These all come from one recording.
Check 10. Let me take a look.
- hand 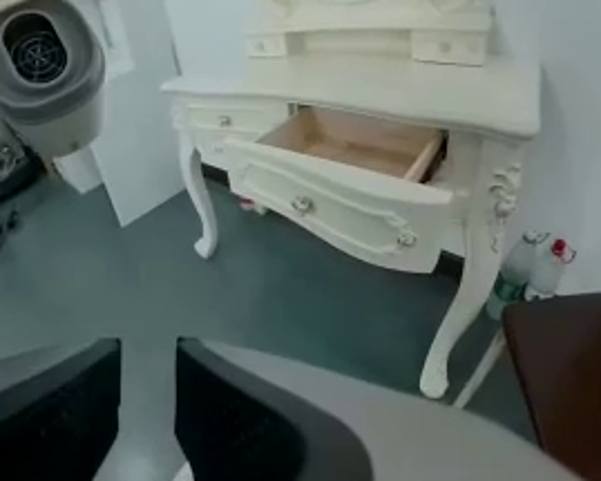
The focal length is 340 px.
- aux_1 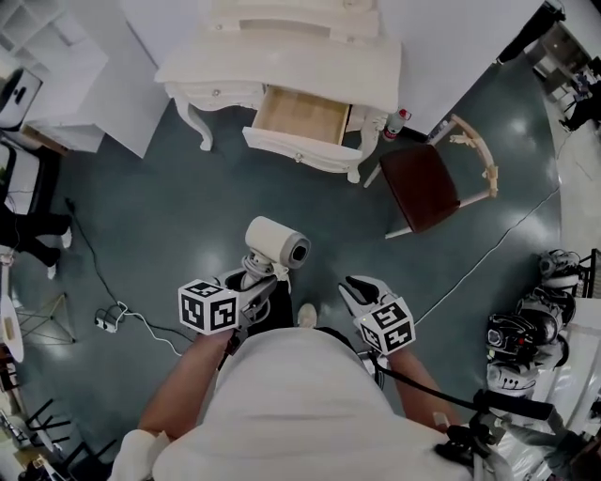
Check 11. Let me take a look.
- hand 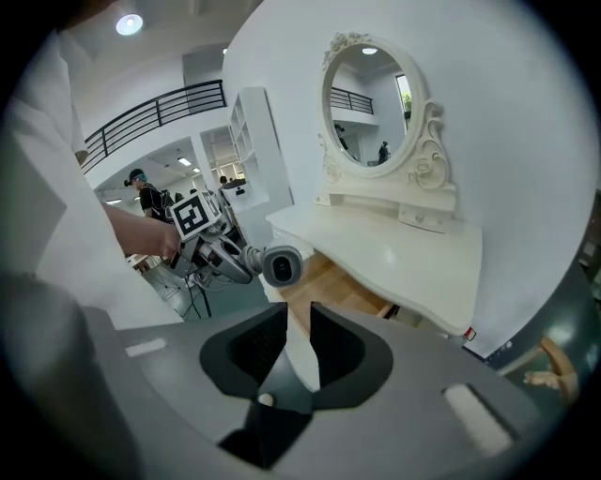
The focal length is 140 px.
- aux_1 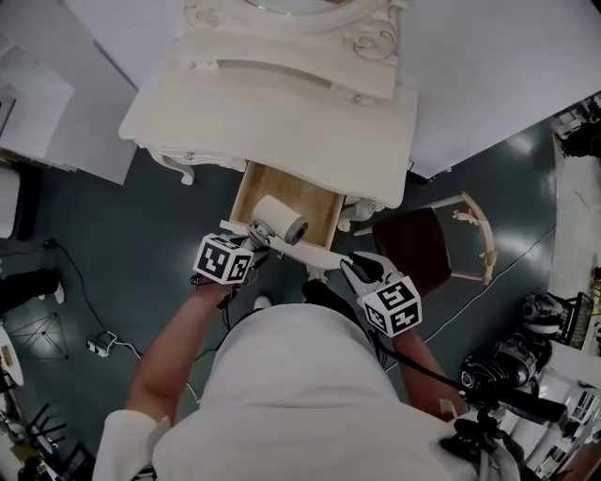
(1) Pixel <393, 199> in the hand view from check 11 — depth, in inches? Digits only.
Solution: 17.7
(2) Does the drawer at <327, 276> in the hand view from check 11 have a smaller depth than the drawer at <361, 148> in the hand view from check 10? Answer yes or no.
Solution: Yes.
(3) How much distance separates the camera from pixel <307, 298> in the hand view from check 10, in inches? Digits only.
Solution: 49.9
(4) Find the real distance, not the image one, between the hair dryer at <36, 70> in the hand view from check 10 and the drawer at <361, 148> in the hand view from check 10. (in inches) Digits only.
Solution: 28.6
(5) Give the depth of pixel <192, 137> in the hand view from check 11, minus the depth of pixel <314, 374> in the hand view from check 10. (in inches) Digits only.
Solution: 84.0
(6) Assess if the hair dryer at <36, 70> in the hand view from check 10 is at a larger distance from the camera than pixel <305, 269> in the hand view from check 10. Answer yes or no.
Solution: No.
